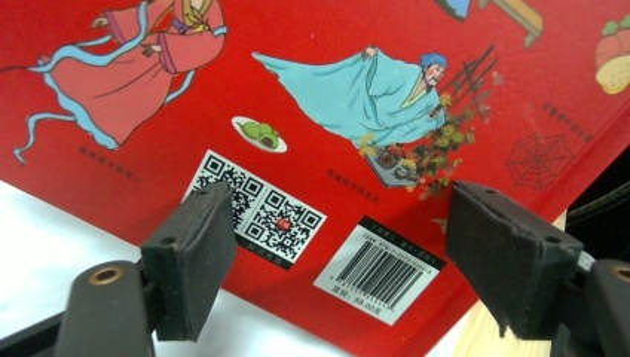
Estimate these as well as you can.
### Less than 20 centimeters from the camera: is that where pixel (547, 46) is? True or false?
True

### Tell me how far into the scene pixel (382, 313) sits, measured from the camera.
About 11.2 centimeters

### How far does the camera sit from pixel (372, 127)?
About 9.1 centimeters

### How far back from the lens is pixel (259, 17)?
About 8.2 centimeters

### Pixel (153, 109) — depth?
About 8.9 centimeters

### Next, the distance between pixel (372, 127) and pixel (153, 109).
About 6.1 centimeters

